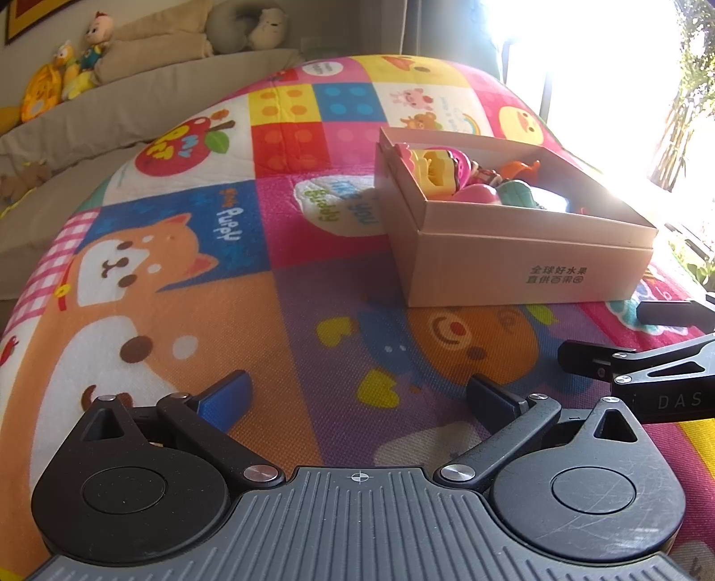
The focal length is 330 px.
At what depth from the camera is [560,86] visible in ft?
6.622

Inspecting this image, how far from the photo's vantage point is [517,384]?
0.157m

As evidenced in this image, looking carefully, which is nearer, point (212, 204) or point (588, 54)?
point (212, 204)

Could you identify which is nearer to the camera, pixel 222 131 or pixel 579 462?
pixel 579 462

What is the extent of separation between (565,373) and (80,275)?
367 mm

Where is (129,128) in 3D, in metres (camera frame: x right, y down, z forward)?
(-0.816, -0.596, 0.875)

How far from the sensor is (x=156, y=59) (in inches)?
31.34

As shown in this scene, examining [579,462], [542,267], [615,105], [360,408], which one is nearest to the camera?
[579,462]

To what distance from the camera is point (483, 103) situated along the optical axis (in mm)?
514

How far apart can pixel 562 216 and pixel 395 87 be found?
0.439m

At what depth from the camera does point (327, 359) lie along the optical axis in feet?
0.554

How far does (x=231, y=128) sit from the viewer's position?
385 millimetres

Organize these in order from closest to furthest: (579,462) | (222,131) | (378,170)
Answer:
(579,462) < (378,170) < (222,131)

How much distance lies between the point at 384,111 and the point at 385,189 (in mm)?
273

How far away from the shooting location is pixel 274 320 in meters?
0.190

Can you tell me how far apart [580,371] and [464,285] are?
8.5 cm

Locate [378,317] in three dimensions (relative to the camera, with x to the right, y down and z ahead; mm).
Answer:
(12, 13, 195)

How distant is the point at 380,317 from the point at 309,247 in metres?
0.091

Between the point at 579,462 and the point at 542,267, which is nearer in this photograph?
the point at 579,462

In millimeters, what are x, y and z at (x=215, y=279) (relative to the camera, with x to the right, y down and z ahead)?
(-99, -11, 219)

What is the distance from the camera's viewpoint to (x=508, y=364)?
169 mm

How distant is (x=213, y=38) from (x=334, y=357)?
4.163 feet

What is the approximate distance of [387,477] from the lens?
0.061 m
